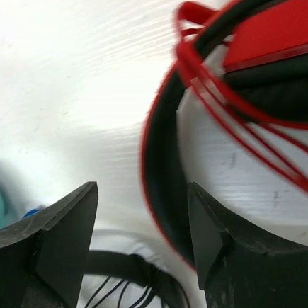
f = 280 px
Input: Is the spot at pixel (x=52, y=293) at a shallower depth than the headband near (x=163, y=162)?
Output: Yes
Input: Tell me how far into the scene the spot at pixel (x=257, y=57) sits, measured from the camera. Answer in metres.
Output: 0.089 metres
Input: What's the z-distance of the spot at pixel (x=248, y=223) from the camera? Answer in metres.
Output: 0.090 metres
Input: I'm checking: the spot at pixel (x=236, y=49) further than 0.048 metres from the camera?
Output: Yes
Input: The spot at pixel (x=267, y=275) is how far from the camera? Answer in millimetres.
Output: 50 millimetres
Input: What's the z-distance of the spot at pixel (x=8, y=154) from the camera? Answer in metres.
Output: 0.269 metres
